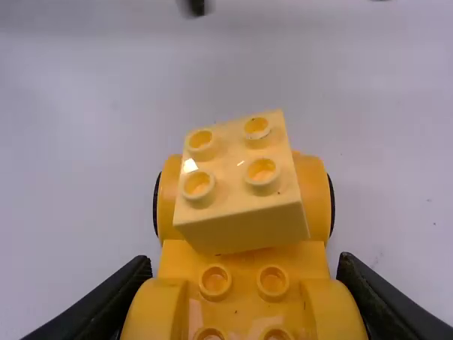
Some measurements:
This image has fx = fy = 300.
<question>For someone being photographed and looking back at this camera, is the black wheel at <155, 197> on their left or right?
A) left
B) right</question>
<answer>B</answer>
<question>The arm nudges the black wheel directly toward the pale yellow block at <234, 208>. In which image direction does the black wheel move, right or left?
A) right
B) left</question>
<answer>A</answer>
